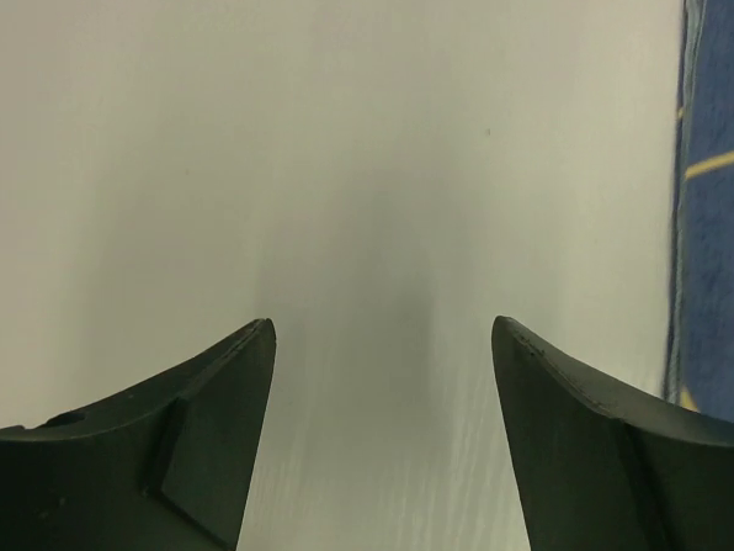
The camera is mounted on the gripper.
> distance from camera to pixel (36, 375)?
Close to 21.0 cm.
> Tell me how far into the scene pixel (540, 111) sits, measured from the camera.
Its depth is about 21.3 cm.
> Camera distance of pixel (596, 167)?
Depth: 20.6 cm.
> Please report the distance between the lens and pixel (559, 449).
Around 9.2 cm.
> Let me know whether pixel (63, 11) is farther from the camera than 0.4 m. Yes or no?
no
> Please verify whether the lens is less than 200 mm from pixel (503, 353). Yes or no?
yes
